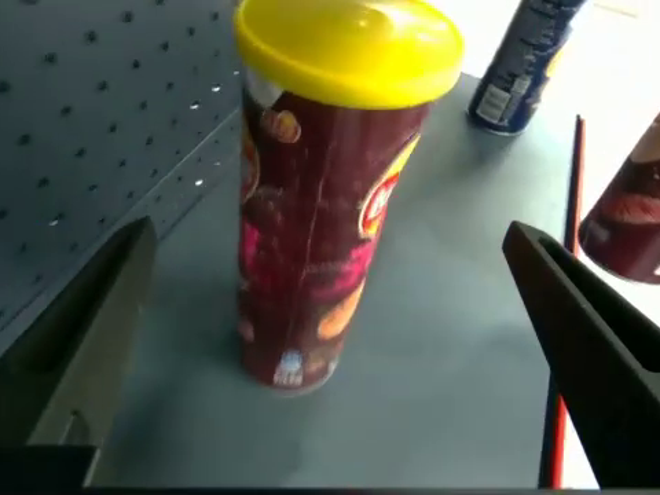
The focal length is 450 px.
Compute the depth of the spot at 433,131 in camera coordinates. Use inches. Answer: 18.1 in
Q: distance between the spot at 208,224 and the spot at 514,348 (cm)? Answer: 23.0 cm
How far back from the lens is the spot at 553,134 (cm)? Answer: 47.8 cm
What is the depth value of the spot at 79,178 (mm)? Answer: 219 mm
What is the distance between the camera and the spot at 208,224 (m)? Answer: 0.337 m
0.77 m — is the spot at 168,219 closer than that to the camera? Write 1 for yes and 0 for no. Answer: 1
